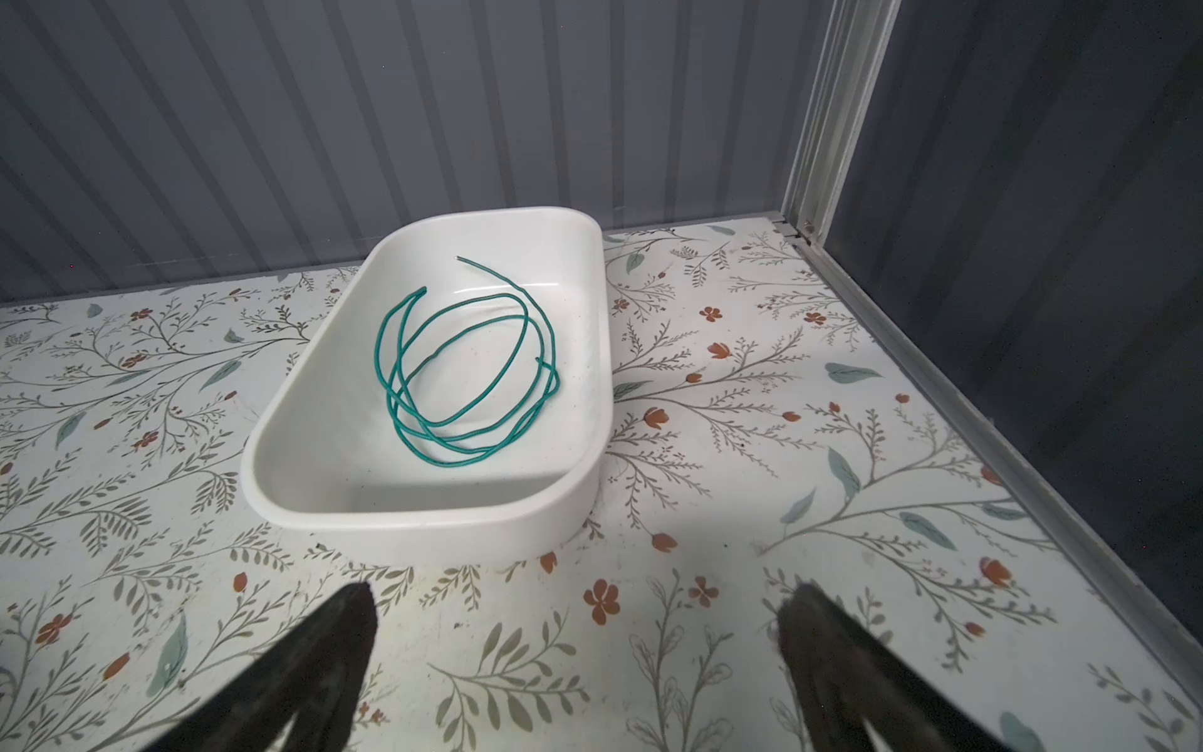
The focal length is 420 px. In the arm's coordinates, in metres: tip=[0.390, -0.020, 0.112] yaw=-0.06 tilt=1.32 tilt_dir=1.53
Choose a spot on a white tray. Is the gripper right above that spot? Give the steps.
White tray: at (336, 479)
Spot straight below the gripper: (591, 722)
Offset right in the picture ≈ -0.134 m
Offset up in the picture ≈ 0.097 m
Picture right, in the arm's axes = (cos(yaw), sin(yaw)) = (cos(-0.06), sin(-0.06)) = (0.998, -0.060)
Picture up, in the arm's axes = (-sin(yaw), cos(yaw)) = (0.060, 0.998)
Move = offset right · picture right + offset up · picture up = -0.134 · (0.998, -0.060) + 0.097 · (0.060, 0.998) = (-0.128, 0.105) m
Goal = tip + move = (0.390, -0.020) + (-0.128, 0.105) = (0.262, 0.085) m
Length of the move = √((-0.128)² + 0.105²) = 0.166 m
Lined up (within 0.02 m)? 0.166 ≥ 0.02, so no
